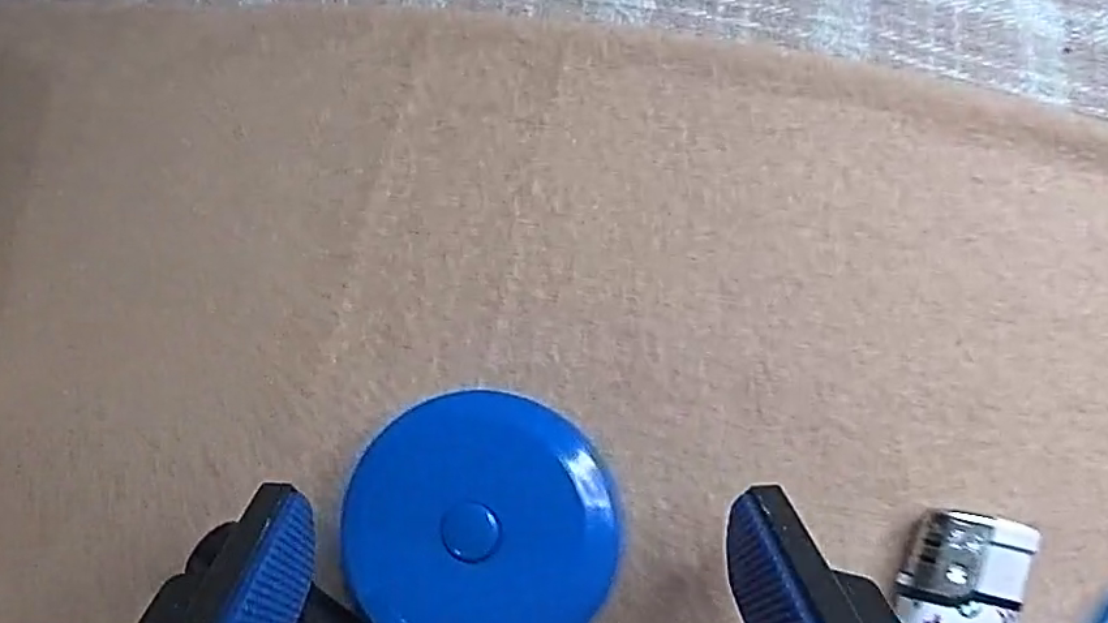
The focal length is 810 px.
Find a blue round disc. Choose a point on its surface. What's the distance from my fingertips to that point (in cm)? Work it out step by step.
Where the fingertips would meet: pixel (524, 511), depth ≈ 12.9 cm
Blue round disc: pixel (481, 523), depth ≈ 13.0 cm
Ahead = object depth − fingertip depth = 13.0 − 12.9 = 0.1 cm
Right of the fingertips ≈ -0.7 cm
Down from the fingertips ≈ 0.2 cm
Total distance = √(ahead² + right² + down²) = √(0.1² + (-0.7)² + 0.2²) = 0.7 cm
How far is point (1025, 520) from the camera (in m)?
0.122
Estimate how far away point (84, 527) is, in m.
0.161
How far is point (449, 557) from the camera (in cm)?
13.0
